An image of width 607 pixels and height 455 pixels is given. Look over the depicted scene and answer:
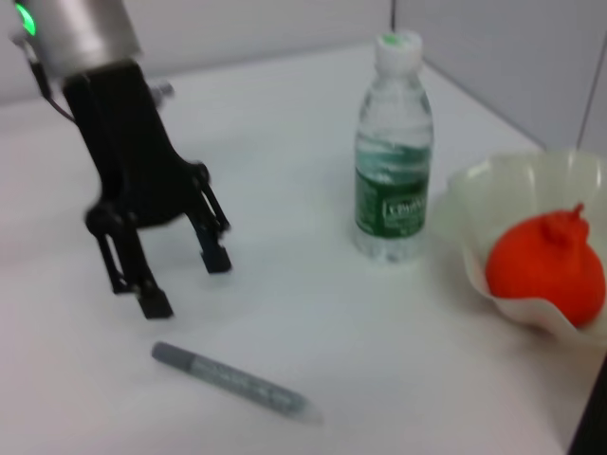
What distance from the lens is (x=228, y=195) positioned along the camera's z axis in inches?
22.42

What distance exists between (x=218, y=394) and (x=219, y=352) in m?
0.037

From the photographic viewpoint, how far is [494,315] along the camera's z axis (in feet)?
1.426

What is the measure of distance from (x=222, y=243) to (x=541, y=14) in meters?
0.387

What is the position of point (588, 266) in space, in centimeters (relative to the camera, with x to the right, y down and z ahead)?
(19.1, 2.6, 39.9)

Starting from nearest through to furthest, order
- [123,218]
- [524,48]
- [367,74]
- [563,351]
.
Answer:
[123,218]
[563,351]
[524,48]
[367,74]

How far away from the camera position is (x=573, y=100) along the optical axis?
56.6cm

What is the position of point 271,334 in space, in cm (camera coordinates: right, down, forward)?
(-2.8, 7.8, 42.5)

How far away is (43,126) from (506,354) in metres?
0.578

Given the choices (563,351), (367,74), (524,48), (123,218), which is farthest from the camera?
(367,74)

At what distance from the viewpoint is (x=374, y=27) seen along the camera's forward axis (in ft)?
2.833

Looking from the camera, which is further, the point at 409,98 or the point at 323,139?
the point at 323,139

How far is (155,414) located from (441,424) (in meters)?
0.183

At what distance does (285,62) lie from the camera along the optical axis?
82.5 cm

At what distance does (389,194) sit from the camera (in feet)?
1.438

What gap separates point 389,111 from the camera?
1.346 feet

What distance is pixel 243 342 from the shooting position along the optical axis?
0.420 metres

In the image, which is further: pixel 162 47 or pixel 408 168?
pixel 162 47

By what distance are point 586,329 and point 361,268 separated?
0.563ft

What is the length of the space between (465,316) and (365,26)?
0.562 m

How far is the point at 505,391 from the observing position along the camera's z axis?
1.250 ft

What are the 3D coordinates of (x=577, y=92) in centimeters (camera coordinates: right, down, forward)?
(25.7, -13.2, 55.9)
